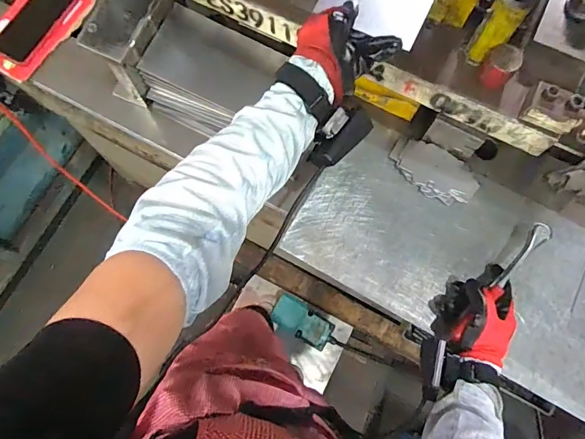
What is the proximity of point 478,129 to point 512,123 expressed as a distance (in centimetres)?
4.5

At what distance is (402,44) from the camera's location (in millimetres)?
461

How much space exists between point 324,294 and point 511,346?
0.811 m

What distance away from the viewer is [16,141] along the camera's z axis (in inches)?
48.83

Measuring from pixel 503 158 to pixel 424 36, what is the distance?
24.4cm

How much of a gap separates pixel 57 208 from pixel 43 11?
39.46 inches

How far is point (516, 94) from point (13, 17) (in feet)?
2.694

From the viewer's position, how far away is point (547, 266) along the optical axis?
0.602 meters

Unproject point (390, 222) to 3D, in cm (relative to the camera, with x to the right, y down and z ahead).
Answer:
(15.0, 0.4, 63.1)

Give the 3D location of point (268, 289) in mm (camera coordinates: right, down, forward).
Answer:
(-83, 243, 1422)

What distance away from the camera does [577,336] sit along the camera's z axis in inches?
23.22

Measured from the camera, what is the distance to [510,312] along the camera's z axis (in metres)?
0.540

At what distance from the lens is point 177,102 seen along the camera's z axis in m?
0.659

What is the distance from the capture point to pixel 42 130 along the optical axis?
1.335 metres

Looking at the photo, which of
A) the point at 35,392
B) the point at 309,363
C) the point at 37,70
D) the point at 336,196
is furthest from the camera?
the point at 309,363

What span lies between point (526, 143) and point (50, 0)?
803 millimetres

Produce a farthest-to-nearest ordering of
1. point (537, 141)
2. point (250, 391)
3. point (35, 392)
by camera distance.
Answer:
point (537, 141)
point (250, 391)
point (35, 392)

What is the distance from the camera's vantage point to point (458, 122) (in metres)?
0.584

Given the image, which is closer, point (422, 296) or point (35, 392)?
point (35, 392)

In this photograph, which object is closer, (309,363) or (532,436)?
(309,363)

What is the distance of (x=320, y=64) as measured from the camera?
1.326ft

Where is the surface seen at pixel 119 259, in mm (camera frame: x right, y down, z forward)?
(-121, 28, 286)

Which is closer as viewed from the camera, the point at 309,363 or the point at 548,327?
the point at 548,327
